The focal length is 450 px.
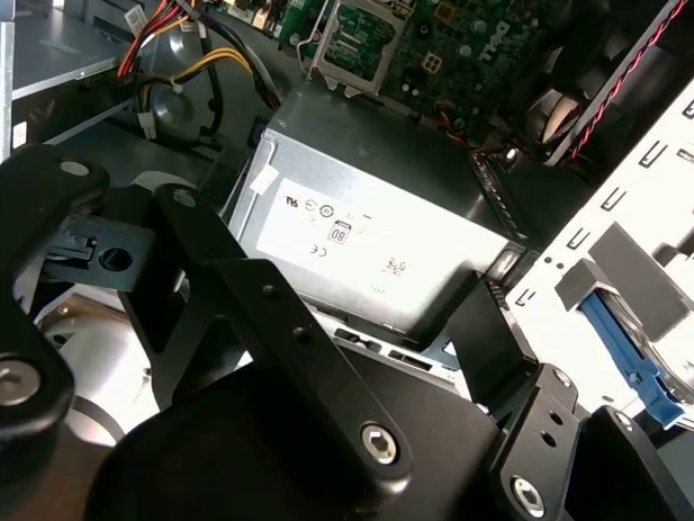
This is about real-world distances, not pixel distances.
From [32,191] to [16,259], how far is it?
0.019 meters

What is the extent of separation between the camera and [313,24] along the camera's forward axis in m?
0.295

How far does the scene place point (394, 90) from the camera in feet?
1.030

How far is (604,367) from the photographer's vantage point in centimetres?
48.3

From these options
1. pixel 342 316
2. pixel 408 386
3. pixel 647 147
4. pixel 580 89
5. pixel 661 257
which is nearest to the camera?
pixel 408 386

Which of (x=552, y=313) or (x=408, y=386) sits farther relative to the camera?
(x=552, y=313)

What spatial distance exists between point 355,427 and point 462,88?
0.982ft

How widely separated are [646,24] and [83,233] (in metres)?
0.220

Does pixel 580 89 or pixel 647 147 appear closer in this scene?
pixel 647 147

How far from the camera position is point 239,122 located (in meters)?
0.345

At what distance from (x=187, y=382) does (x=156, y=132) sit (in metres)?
0.305

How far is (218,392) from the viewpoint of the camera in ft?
0.232

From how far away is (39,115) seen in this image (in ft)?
0.738

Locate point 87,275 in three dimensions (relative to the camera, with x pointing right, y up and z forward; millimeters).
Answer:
(-58, -3, 98)

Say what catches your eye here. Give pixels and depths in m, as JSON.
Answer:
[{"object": "grey holder", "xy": [621, 278], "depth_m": 0.323}, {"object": "blue-edged disk", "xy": [628, 341], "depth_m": 0.329}]

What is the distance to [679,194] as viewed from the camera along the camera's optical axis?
1.198ft

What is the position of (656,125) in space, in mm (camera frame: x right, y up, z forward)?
(120, 53, 172)

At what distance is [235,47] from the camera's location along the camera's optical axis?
31.0cm
